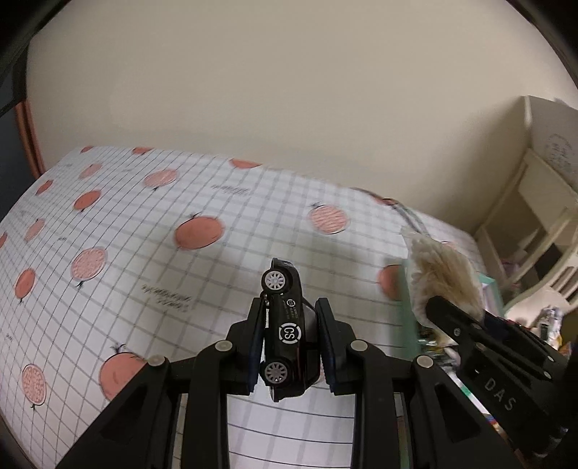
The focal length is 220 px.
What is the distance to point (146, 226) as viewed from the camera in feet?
0.920

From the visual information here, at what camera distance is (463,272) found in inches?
5.03

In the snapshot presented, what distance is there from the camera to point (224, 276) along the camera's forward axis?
252mm

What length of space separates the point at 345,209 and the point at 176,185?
30.2 centimetres

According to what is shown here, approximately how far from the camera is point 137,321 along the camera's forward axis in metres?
0.194

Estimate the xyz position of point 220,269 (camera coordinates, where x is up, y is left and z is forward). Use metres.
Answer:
(-0.025, 0.081, 0.257)

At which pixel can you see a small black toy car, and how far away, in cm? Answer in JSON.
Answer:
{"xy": [287, 334], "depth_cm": 9.1}

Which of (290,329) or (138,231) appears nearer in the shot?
(290,329)

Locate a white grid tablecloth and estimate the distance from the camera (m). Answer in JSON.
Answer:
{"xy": [145, 253], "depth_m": 0.251}

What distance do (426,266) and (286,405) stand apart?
17.3cm

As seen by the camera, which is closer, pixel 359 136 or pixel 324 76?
pixel 324 76

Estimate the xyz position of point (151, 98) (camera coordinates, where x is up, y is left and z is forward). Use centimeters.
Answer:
(38.9, 35.5, 39.3)

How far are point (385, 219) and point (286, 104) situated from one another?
0.302 meters

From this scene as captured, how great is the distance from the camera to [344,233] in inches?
12.99

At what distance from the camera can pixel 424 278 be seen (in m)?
0.145

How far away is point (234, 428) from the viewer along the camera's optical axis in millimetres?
147

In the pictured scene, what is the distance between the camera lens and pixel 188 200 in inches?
12.90

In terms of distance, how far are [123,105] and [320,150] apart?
585 mm

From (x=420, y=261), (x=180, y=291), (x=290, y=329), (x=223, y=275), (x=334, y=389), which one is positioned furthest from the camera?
(x=223, y=275)
